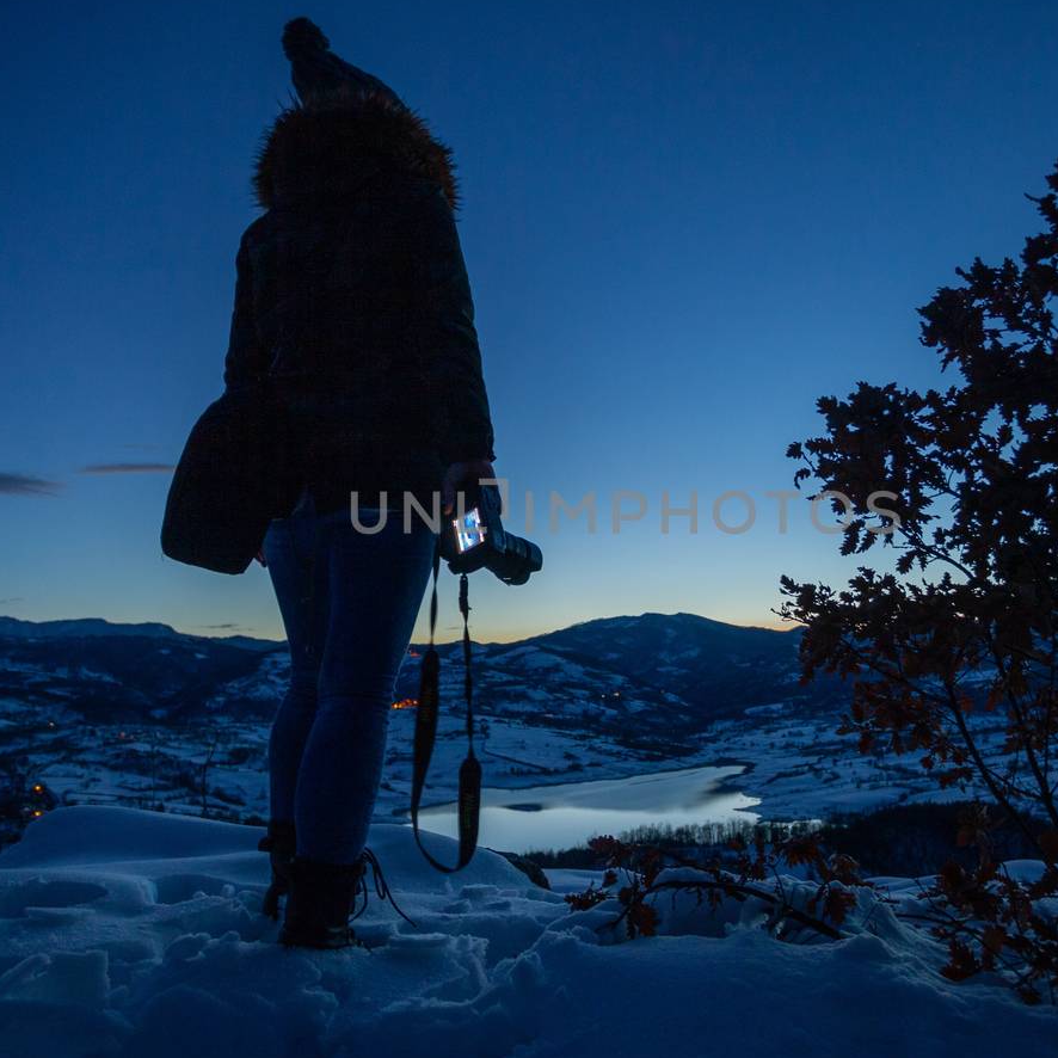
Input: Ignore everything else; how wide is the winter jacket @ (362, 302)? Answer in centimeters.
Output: roughly 42.3 centimeters
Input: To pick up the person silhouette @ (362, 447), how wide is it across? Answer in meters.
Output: roughly 0.487 meters
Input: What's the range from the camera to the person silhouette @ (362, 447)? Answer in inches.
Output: roughly 57.8 inches
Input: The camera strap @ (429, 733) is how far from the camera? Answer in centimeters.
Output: roughly 158.3 centimeters
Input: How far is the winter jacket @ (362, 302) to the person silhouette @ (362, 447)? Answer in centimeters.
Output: roughly 27.6 centimeters
